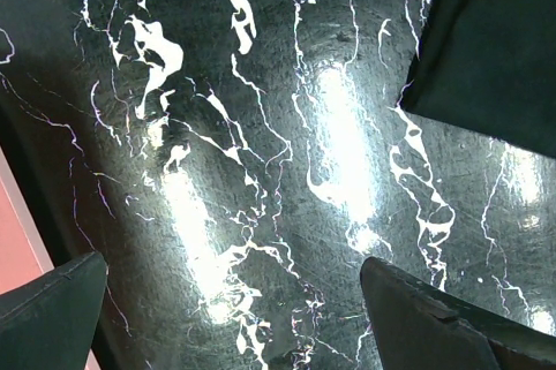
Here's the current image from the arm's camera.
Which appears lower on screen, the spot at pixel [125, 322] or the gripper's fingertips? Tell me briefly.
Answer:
The spot at pixel [125, 322] is lower in the camera image.
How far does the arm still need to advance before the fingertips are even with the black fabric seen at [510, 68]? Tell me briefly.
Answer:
About 15.7 centimeters, forward only.
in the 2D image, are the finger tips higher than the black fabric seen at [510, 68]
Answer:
No.
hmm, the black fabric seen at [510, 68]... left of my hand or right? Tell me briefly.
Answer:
From what I can see, right.
